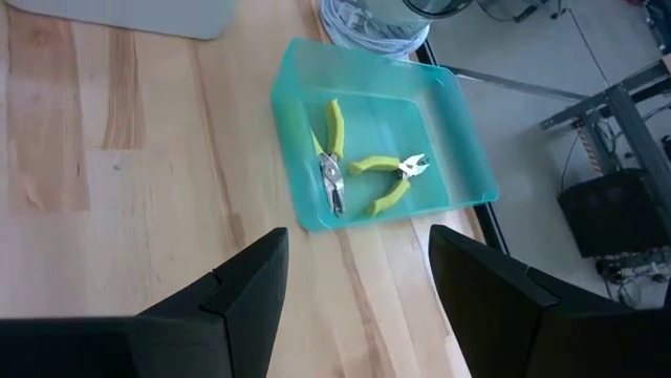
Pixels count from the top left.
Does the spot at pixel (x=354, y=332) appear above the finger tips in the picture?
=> No.
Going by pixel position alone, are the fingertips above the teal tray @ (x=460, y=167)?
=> No.
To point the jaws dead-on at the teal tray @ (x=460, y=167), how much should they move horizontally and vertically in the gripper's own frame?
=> Move the gripper 16.0 centimetres to the right and 8.2 centimetres down.
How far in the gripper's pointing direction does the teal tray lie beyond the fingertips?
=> 34.6 centimetres in the pointing direction.
